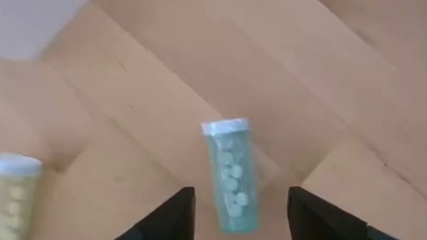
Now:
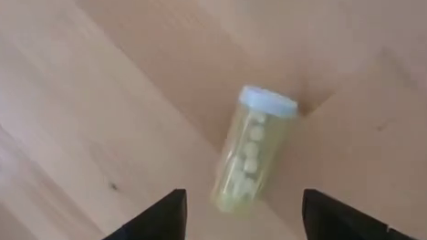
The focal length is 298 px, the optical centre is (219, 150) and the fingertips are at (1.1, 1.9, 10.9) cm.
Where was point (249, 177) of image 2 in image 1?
[14, 232]
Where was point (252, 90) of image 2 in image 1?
out of view
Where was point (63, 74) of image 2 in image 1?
out of view
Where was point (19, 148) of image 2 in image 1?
out of view
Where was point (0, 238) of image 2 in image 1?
out of view
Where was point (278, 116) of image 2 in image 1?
[32, 175]
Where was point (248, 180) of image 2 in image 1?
[14, 234]
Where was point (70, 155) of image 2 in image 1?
out of view
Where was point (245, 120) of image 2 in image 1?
out of view
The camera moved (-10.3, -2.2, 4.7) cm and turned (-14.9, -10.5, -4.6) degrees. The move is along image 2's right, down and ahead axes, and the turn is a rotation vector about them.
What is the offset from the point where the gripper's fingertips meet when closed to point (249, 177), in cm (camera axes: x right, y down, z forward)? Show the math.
In image 1: (14, 232)
Lens distortion: small
Without the rotation = (14, 232) rotated by (14.9, 10.5, 4.6) degrees = (88, 136)
Shift in x = 88 - 249 = -161 px
Pixels from centre = 88 - 219 = -131 px
Depth = (focal length · move right - pixels from centre · move ahead) / shift = (298 · (-10.3) - (-131) · 4.7) / (-161) = (-3069.4 - (-615.7)) / (-161) = -2453.7 / (-161) = 15.2 cm
Right of the camera = (x - centre x) · depth / focal length = (249 - 219) · 15.2 / 298 = 1.5 cm
Down from the camera = (y - centre y) · depth / focal length = (177 - 150) · 15.2 / 298 = 1.4 cm
From the fingertips = (right, down, depth) - fingertips = (1.5, 1.4, 15.2) - (1.1, 1.9, 10.9) = (0.4, -0.5, 4.3) cm
Would the fingertips close on that exact spot? no
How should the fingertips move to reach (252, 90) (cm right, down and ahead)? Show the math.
In image 1: out of view, so can't triangulate
Depth ≈ 14.1 cm
Right of the camera = (x - centre x) · depth / focal length = (252 - 219) · 14.1 / 298 = 1.6 cm
Down from the camera = (y - centre y) · depth / focal length = (90 - 150) · 14.1 / 298 = -2.8 cm
From the fingertips = (right, down, depth) - fingertips = (1.6, -2.8, 14.1) - (1.1, 1.9, 10.9) = (0.5, -4.7, 3.2) cm
Would the fingertips close on that exact spot? no
